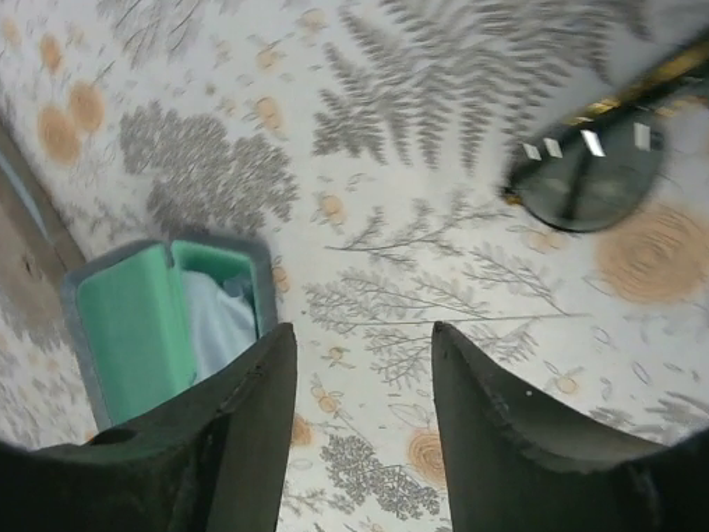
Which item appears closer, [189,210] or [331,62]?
[331,62]

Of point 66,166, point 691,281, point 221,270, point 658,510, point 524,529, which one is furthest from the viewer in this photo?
point 66,166

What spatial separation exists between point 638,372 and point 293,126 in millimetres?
204

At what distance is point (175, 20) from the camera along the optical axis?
290 millimetres

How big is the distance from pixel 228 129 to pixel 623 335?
22.6 cm

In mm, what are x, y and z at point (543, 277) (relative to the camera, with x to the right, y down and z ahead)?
(87, 5, 250)

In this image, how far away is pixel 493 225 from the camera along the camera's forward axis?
0.251 metres

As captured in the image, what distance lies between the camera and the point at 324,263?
0.306m

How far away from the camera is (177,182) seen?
33.6 centimetres

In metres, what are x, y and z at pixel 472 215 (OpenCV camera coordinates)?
(0.055, -0.023, 0.254)

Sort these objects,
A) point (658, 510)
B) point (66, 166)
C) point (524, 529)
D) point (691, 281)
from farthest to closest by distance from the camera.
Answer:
point (66, 166)
point (691, 281)
point (524, 529)
point (658, 510)

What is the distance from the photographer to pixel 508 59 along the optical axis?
0.724ft

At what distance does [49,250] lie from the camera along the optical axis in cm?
39.1

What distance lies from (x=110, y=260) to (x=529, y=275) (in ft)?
0.736

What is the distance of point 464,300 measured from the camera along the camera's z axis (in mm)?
274

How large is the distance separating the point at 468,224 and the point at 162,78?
0.626 feet

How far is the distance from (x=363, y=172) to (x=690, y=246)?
148mm

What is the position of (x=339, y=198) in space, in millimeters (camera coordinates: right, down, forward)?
(-7, -35, 285)

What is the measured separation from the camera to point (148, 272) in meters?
0.334

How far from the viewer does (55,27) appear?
1.096 feet

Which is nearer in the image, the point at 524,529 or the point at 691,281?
the point at 524,529

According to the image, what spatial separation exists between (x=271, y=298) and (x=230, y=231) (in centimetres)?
4.7
